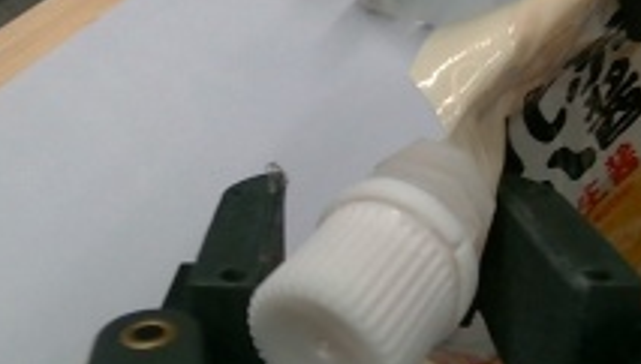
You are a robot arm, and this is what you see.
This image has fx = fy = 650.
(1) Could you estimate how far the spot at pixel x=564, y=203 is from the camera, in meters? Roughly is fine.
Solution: 0.09 m
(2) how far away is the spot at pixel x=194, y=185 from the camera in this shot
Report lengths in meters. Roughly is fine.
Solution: 0.35 m
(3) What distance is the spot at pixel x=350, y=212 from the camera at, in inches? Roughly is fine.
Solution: 3 in
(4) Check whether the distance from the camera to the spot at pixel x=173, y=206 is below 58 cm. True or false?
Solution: True
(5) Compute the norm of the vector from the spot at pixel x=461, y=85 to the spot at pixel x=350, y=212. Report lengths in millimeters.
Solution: 32 mm
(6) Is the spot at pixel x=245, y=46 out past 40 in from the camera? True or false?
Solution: False
